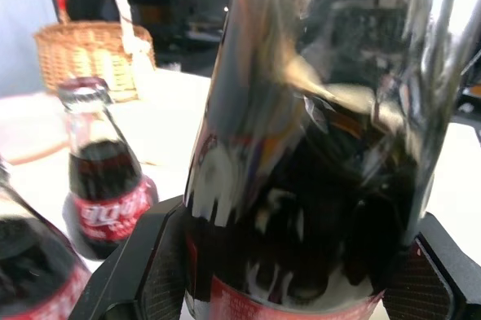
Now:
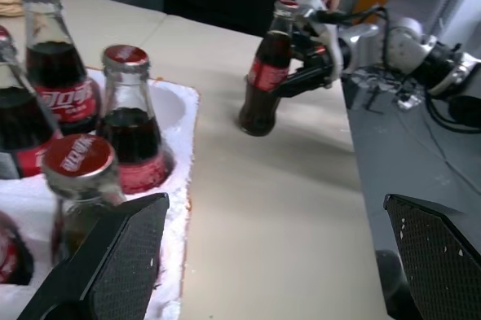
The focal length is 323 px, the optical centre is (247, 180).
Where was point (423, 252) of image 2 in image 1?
on the gripper
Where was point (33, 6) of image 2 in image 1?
[77, 106]
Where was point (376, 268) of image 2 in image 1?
out of view
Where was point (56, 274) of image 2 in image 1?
on the gripper
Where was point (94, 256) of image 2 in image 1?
on the gripper
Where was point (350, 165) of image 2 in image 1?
out of view
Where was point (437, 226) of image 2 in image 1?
on the gripper
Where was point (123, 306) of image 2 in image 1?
on the gripper
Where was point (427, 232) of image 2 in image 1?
on the gripper
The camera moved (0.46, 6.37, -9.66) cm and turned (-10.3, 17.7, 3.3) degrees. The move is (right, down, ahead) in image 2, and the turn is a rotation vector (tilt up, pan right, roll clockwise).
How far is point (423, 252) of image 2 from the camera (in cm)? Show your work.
Same point in image 1: it moves with the camera, so can't triangulate
Estimated depth: about 8.2 cm
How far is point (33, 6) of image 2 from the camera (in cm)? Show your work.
Same point in image 1: (77, 106)
Lens distortion: small
Corrected for the turn = (77, 106) rotated by (10.3, -17.7, -3.3) degrees = (-109, 28)
Parallax in x = -109 - 33 = -142 px
Pixels from centre = -109 - 247 = -356 px
Depth = (focal length * move right - pixels from centre * move ahead) / parallax = (323 * 0.46 - (-356) * (-9.66)) / (-142) = (148.58 - 3438.96) / (-142) = -3290.38 / (-142) = 23.2 cm
